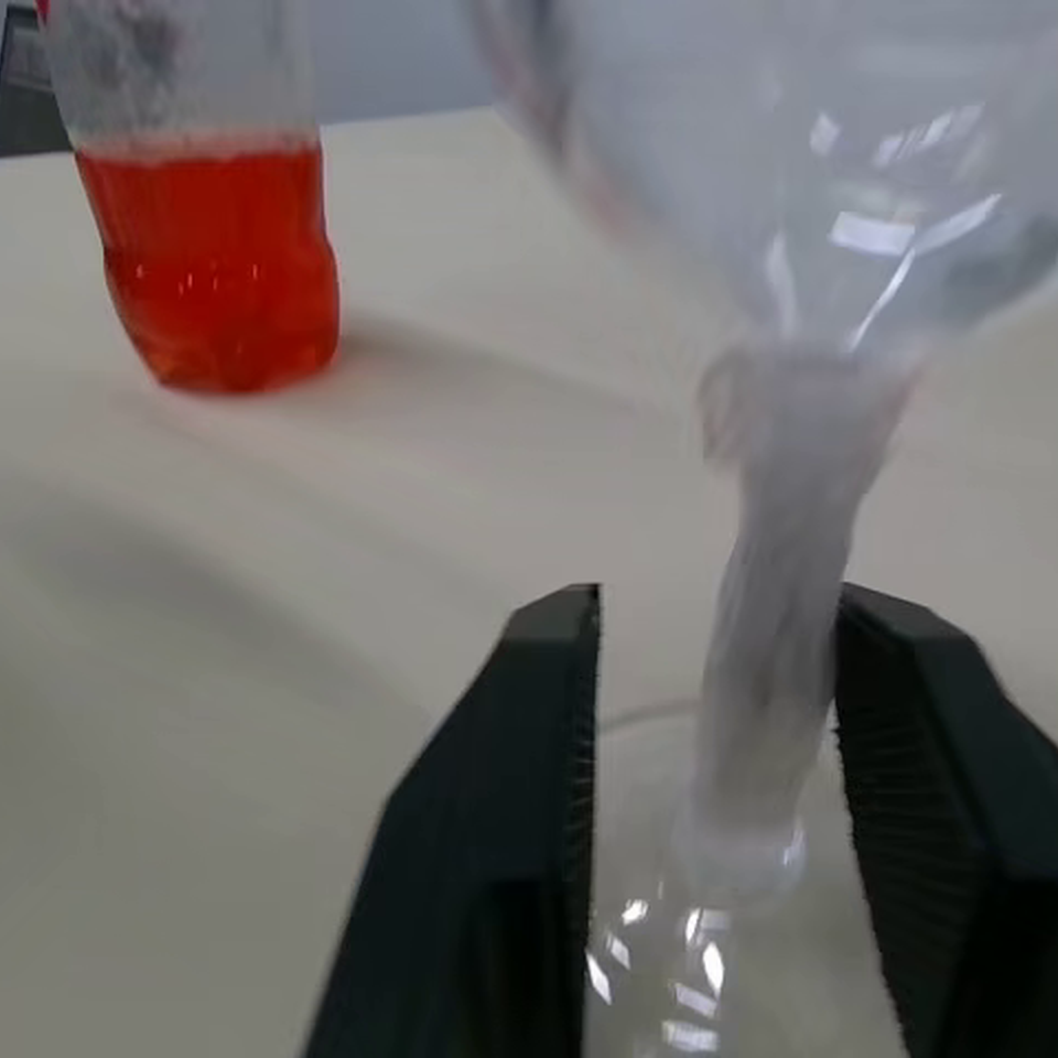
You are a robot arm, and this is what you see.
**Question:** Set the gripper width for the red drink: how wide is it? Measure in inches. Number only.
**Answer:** 2.6

